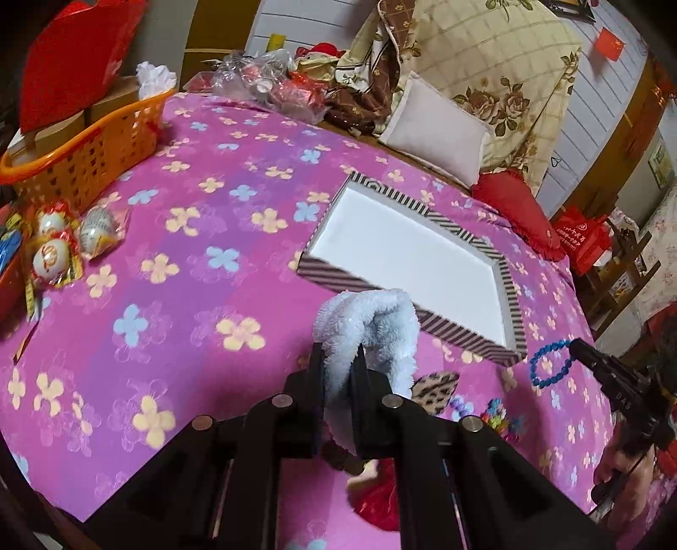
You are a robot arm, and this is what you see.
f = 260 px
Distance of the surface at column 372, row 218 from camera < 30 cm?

no

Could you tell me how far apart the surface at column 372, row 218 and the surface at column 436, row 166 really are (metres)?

0.591

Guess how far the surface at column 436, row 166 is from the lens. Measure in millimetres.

805

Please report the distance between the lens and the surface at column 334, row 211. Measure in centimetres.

37.5

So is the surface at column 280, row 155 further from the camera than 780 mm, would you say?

no

